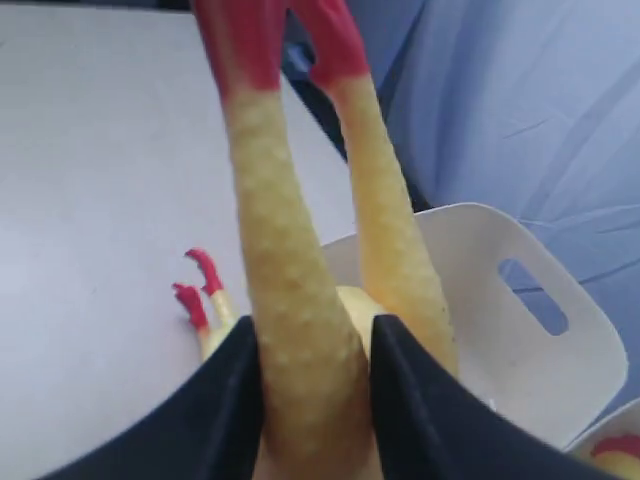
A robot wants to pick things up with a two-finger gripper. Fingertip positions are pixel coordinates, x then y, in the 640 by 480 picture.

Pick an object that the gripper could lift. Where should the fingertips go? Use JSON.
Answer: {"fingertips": [[172, 326], [241, 288]]}

